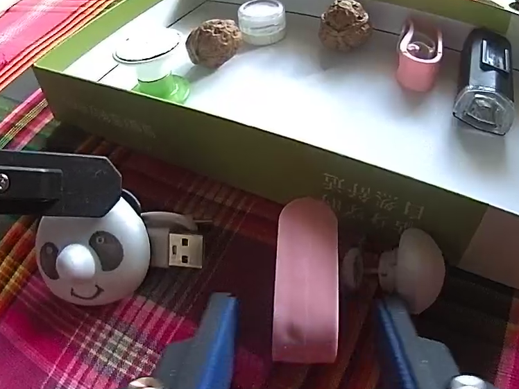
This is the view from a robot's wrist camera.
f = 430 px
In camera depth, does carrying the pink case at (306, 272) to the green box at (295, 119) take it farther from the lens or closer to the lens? farther
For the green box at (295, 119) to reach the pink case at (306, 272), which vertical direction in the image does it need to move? down
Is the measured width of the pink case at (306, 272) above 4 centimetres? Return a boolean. false
